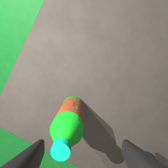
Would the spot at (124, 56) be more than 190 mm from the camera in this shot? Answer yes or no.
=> yes
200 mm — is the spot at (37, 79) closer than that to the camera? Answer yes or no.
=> no
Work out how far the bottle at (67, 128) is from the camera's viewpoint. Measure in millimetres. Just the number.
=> 241
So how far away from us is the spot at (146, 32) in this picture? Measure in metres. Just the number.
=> 0.375
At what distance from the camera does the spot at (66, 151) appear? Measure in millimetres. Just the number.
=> 207
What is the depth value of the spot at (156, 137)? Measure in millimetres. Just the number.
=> 424
